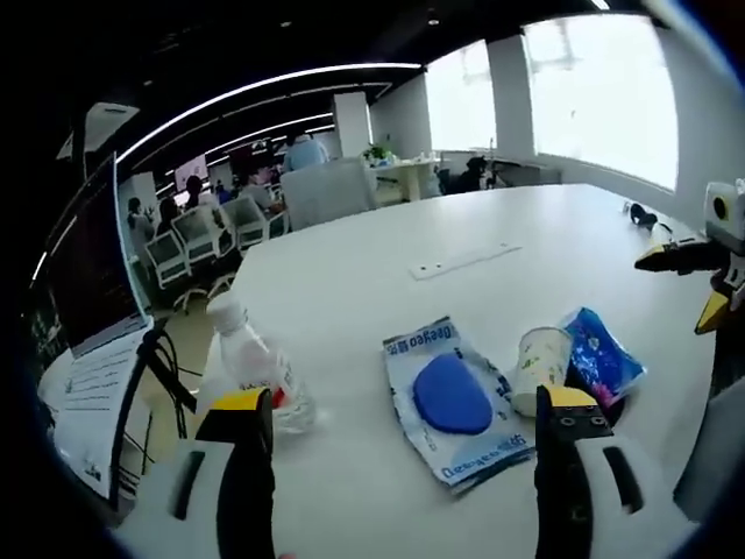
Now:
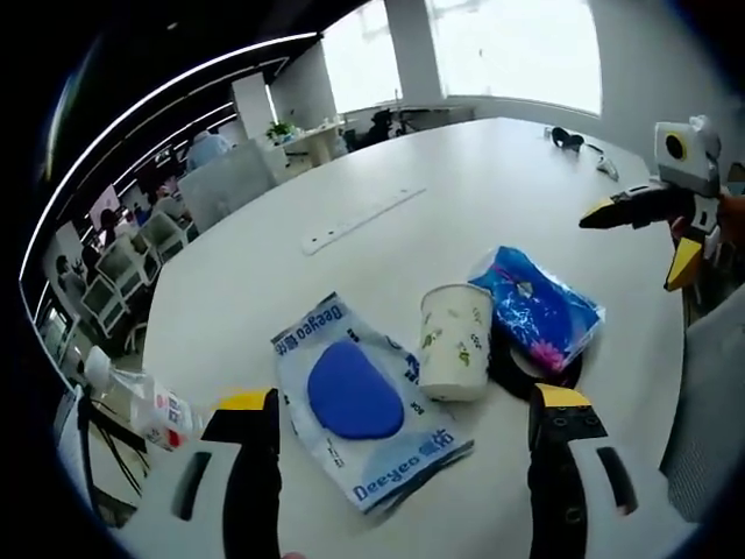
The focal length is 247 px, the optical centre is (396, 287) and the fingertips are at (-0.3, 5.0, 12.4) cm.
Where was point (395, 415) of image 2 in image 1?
[484, 418]
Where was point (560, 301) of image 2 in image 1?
[617, 356]
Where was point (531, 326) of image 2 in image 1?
[594, 370]
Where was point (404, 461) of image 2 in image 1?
[486, 453]
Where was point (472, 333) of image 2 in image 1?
[559, 364]
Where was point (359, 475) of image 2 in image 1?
[448, 459]
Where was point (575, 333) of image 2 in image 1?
[623, 380]
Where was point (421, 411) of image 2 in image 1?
[505, 419]
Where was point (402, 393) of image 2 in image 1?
[492, 402]
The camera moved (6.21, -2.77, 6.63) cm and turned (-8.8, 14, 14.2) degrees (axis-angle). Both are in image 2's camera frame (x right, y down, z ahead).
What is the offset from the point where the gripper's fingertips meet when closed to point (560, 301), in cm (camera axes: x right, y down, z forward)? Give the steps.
Same point in image 1: (617, 356)
Lens distortion: too large to triangulate
Depth: about 19.6 cm
Right of the camera: about 15.6 cm
Down from the camera: about 1.3 cm
From the fingertips = (right, down, depth) - fingertips = (15.6, 1.3, 19.6) - (-0.3, 5.0, 12.4) = (15.9, -3.7, 7.2) cm
Is that point where the fingertips would close? no
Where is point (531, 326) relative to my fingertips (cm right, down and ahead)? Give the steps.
Same point in image 1: (594, 370)
Lens distortion: too large to triangulate
Depth: about 20.0 cm
Right of the camera: about 12.4 cm
Down from the camera: about 3.6 cm
From the fingertips = (right, down, depth) - fingertips = (12.4, 3.6, 20.0) - (-0.3, 5.0, 12.4) = (12.7, -1.4, 7.6) cm
Is that point where the fingertips would close? no
